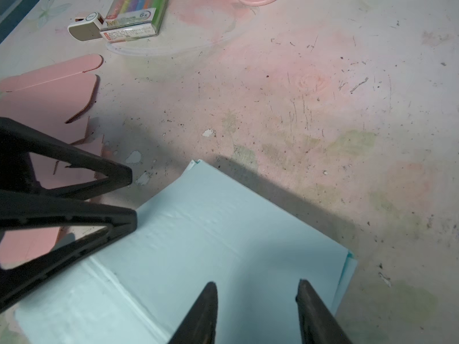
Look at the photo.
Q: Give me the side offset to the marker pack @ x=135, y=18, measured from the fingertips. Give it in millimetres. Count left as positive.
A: 195
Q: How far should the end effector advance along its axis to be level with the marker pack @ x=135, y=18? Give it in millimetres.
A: 346
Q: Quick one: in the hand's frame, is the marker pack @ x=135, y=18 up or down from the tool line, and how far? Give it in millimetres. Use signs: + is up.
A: 168
